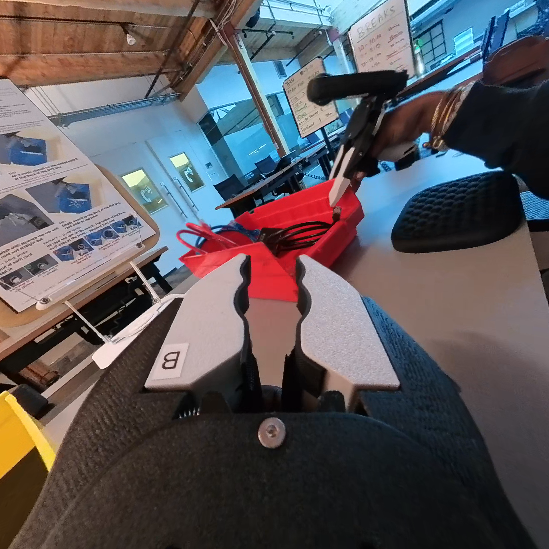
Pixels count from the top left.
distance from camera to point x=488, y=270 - 8.2 in
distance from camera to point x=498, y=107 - 9.9 in
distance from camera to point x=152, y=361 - 2.7 in
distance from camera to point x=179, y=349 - 2.9 in
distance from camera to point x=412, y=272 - 10.1 in
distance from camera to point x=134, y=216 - 21.5 in
